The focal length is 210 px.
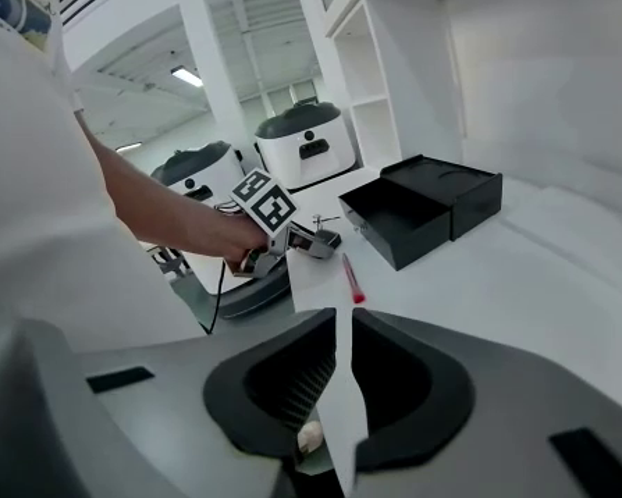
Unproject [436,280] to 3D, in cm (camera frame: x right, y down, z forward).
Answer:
(17.8, 5.1, 27.4)

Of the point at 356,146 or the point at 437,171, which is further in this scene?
the point at 356,146

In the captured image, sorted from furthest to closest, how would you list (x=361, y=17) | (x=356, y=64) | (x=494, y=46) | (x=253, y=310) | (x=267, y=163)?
1. (x=253, y=310)
2. (x=267, y=163)
3. (x=356, y=64)
4. (x=361, y=17)
5. (x=494, y=46)

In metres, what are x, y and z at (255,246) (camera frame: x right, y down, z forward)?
(-0.085, -0.002, 0.325)

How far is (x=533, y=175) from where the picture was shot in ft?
1.01

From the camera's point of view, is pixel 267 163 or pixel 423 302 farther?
pixel 267 163

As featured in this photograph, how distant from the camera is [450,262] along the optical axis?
286mm

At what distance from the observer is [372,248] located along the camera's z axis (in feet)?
1.26

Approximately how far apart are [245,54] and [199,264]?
12.517ft

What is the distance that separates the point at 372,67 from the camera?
54.8 centimetres

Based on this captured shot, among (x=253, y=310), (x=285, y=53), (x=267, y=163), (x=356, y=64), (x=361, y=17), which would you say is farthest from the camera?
(x=285, y=53)

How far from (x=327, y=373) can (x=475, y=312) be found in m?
0.22

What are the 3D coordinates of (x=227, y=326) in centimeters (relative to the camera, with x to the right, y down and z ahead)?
(-58.3, 54.3, 145.6)

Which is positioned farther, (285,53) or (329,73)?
(285,53)

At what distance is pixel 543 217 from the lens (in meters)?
0.23

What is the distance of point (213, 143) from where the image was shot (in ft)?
3.58

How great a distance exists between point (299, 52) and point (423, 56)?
14.038 feet

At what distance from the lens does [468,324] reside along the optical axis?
208 millimetres

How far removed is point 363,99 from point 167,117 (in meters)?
4.61

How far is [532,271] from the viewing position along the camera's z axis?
20.1cm

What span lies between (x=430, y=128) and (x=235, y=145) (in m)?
1.64

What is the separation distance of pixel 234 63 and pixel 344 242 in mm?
4410

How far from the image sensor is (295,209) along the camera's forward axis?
1.043ft
